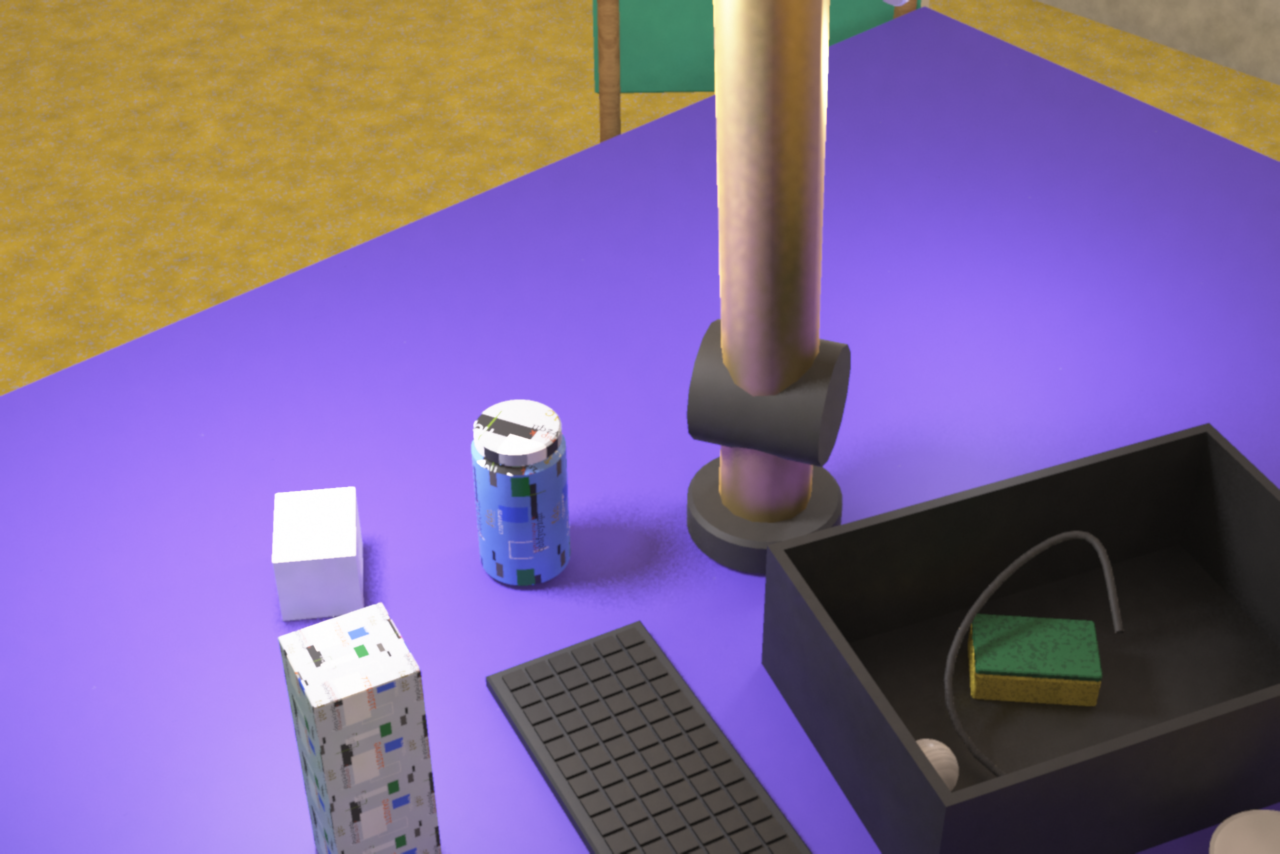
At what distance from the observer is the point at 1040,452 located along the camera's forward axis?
1581 mm

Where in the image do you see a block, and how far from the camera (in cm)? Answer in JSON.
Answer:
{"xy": [318, 553], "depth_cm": 138.8}

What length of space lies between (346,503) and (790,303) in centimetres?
39.1

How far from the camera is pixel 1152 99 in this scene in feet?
12.216

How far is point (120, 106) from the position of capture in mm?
3724

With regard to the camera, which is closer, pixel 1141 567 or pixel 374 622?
pixel 374 622

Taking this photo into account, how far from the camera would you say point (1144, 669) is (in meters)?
1.370

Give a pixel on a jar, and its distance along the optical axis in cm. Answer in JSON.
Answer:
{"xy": [521, 492], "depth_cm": 138.3}

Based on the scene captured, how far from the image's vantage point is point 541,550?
1.424 meters

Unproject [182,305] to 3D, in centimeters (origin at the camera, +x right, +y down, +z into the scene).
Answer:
(-79.4, -21.1, 315.2)

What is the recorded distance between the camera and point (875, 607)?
1381 millimetres

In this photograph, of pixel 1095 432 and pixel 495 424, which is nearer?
pixel 495 424

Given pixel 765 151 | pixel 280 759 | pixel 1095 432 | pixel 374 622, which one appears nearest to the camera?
pixel 374 622

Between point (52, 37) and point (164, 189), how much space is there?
0.753 metres

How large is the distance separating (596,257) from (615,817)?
2.404 ft

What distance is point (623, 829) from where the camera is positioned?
1239 millimetres

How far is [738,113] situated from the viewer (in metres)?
1.201

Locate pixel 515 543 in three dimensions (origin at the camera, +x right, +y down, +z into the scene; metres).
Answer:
(-0.097, 0.091, 1.415)

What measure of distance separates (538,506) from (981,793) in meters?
0.429
